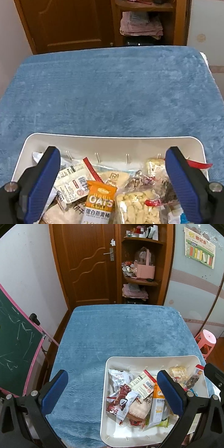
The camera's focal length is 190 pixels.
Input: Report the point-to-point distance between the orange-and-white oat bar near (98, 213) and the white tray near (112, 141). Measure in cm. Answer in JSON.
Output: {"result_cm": 12.6}
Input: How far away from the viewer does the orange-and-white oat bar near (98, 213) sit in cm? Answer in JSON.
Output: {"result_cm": 25.3}
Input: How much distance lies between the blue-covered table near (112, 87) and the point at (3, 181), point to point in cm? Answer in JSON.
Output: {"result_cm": 37.3}
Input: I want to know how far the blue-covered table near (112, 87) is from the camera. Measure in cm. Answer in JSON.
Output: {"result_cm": 51.4}
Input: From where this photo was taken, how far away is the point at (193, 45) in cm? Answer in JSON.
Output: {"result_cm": 90.6}
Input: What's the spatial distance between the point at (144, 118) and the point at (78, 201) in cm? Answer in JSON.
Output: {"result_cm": 24.6}
